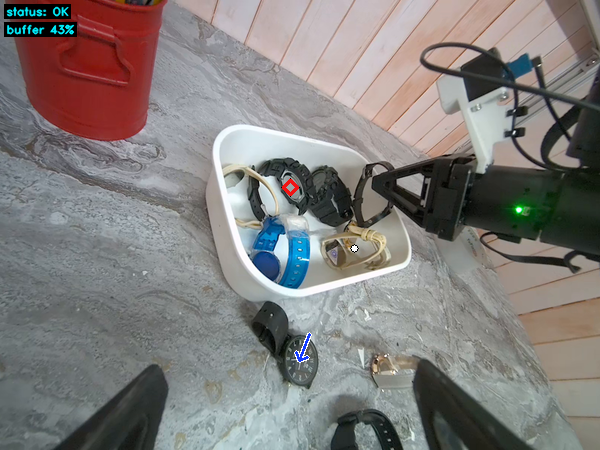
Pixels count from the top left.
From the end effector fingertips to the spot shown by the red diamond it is 23 centimetres.
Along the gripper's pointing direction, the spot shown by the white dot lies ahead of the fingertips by 21 centimetres.
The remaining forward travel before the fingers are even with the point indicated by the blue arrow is 9 centimetres.
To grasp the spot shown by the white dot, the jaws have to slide right.
